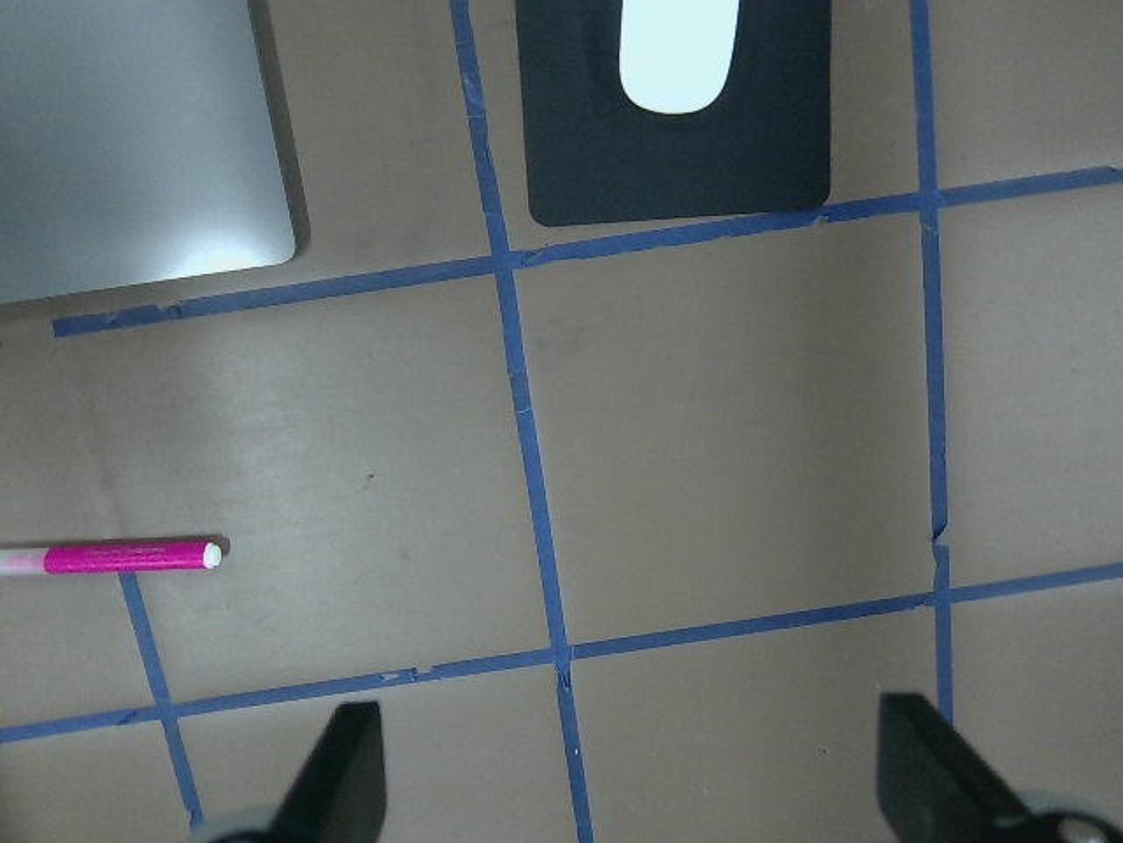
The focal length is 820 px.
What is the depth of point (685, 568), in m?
0.491
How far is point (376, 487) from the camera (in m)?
0.473
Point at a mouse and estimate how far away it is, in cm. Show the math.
Position in the image: (676, 43)
Edges: (620, 57), (730, 57)
Span in pixels = 730 − 620 = 110 px
True span ≈ 5.7 cm
Distance = focal length × true span ÷ span in pixels = 820 × 5.7 ÷ 110 = 42.5 cm
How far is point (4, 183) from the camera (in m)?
0.422
